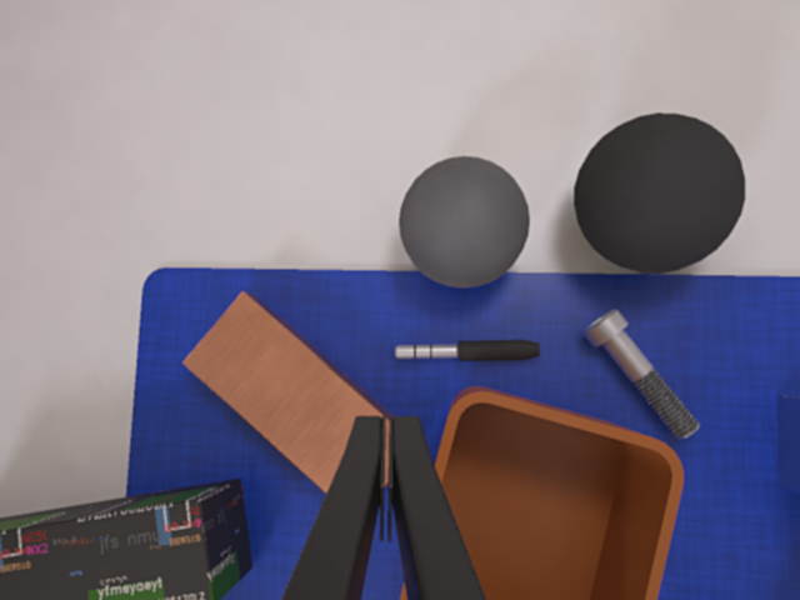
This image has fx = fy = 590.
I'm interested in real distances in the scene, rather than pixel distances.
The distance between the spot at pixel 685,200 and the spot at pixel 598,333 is 7 centimetres.
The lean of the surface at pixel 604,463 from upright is 90 degrees.
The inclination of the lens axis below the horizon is 81 degrees.
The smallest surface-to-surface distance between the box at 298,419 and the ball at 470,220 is 6 centimetres.
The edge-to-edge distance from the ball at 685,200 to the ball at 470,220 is 2 centimetres.
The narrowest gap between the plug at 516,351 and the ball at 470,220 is 3 centimetres.
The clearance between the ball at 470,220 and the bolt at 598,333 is 5 centimetres.
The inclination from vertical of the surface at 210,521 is 0 degrees.
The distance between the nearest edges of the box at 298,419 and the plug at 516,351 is 2 centimetres.
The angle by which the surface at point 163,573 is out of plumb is 90 degrees.
